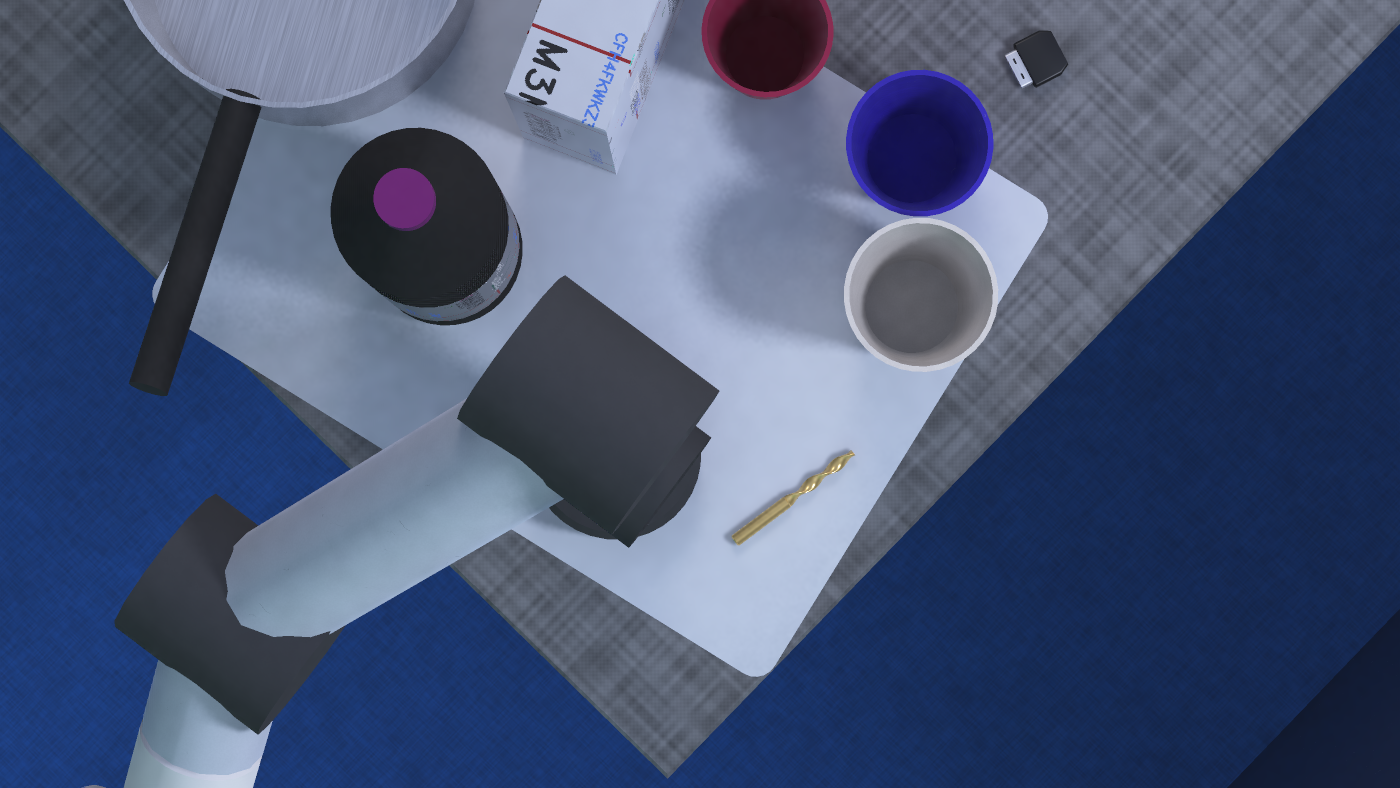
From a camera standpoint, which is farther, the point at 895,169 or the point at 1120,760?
the point at 1120,760

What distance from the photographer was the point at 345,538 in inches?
64.26

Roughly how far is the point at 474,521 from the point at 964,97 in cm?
62.1

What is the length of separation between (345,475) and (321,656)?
11.9cm

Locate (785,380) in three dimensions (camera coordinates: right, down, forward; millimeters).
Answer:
(49, -8, 2202)

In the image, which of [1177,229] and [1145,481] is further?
[1145,481]

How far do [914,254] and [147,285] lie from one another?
0.890 meters

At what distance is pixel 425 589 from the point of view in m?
2.883

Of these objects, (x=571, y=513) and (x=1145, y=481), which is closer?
(x=571, y=513)

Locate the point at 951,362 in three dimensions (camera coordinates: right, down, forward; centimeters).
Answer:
(13.8, -1.7, 210.1)

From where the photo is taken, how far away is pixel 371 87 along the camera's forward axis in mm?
2094

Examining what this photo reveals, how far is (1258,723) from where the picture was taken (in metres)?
2.877

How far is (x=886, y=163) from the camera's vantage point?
2204 mm

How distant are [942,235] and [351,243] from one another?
13.94 inches

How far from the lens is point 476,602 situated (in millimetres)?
2882

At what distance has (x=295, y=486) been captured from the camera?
2.886 meters

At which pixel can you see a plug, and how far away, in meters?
(1036, 59), 2.201 meters

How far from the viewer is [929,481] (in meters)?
2.200
